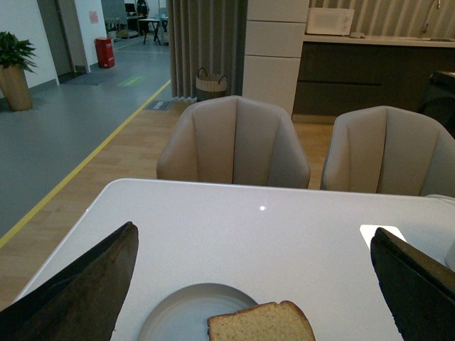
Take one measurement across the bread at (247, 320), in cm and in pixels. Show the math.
True size ≈ 14.0 cm
Endpoints: (207, 320), (307, 320)
Apparent size = 307 - 207 = 100 px
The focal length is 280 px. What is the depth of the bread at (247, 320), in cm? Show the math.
Depth = focal length * true size / apparent size = 280 * 14.0 / 100 = 39.2 cm
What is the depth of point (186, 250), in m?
0.57
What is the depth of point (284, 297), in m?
0.47
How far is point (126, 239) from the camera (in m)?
0.09
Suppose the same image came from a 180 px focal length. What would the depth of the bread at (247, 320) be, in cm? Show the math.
Depth = focal length * true size / apparent size = 180 * 14.0 / 100 = 25.2 cm
